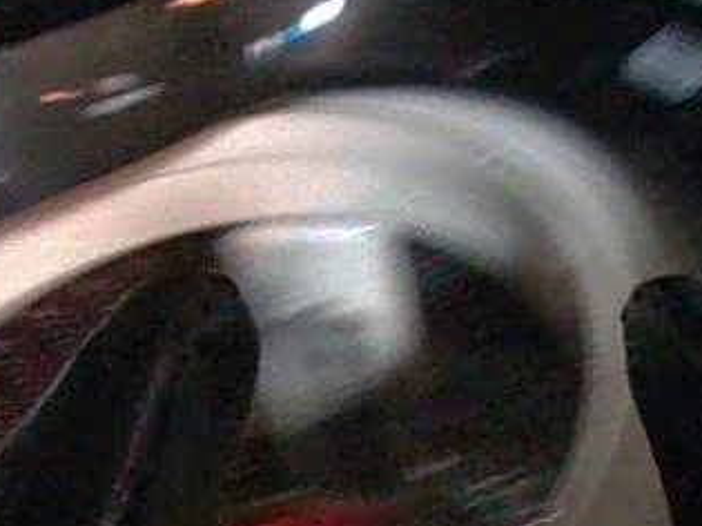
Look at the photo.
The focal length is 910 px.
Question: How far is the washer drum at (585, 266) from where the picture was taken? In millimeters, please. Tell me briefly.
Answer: Approximately 444 millimeters.

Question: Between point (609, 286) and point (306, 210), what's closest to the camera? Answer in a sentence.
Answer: The closer one is point (609, 286).

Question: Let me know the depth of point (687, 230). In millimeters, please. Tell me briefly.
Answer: Estimated at 375 millimeters.

